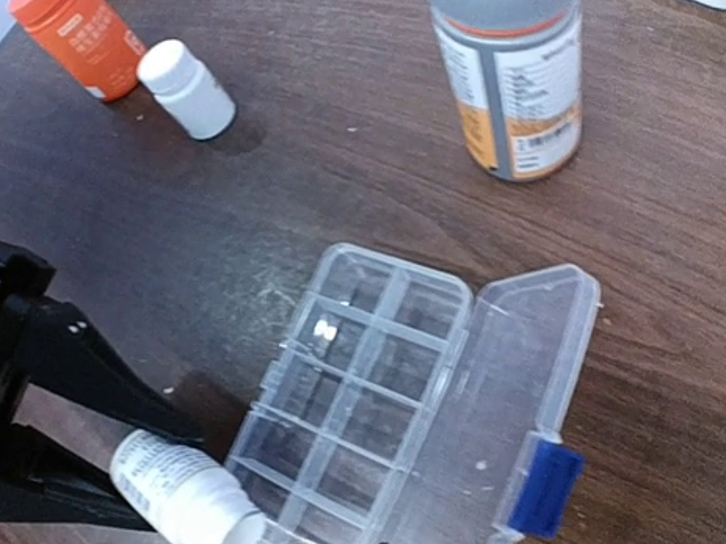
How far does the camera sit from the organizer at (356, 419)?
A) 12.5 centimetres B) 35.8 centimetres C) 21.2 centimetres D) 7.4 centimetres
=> C) 21.2 centimetres
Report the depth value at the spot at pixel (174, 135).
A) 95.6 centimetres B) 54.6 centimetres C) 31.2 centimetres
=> C) 31.2 centimetres
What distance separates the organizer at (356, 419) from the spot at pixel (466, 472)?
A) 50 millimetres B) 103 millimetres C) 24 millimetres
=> A) 50 millimetres
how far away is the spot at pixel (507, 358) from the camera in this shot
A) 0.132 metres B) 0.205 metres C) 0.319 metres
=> B) 0.205 metres
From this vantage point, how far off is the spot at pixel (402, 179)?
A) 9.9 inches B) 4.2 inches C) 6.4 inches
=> A) 9.9 inches
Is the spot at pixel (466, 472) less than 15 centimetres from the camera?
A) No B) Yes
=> A) No
